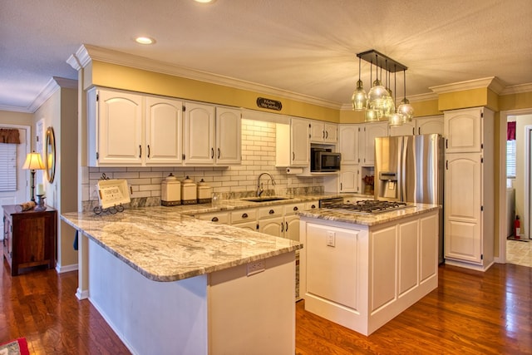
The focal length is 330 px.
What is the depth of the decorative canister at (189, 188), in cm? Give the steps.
Endpoints: (188, 176), (188, 204)
True span ≈ 33.1 cm
Apparent span = 204 − 176 = 28 px
Depth = focal length × true span ÷ apparent span = 330 × 33.1 ÷ 28 = 390.1 cm
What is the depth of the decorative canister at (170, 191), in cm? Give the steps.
Endpoints: (171, 173), (171, 206)
True span ≈ 37.5 cm
Apparent span = 206 − 173 = 33 px
Depth = focal length × true span ÷ apparent span = 330 × 37.5 ÷ 33 = 375.0 cm
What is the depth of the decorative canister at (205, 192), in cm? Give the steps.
Endpoints: (202, 178), (202, 203)
True span ≈ 30.6 cm
Apparent span = 203 − 178 = 25 px
Depth = focal length × true span ÷ apparent span = 330 × 30.6 ÷ 25 = 403.9 cm
